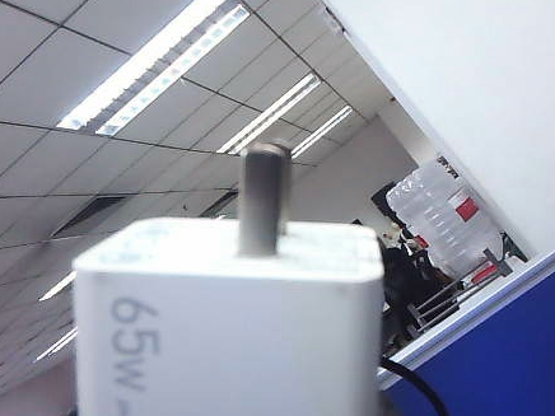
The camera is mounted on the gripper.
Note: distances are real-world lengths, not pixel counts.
distance between point 365,361 and point 439,103 = 1.72 meters.
camera depth of point 439,103 = 1.70 meters.
depth reading for point 209,79 = 3.10 meters.
depth reading for point 64,42 = 2.20 meters.
point 51,84 distance from lens = 2.36 meters.
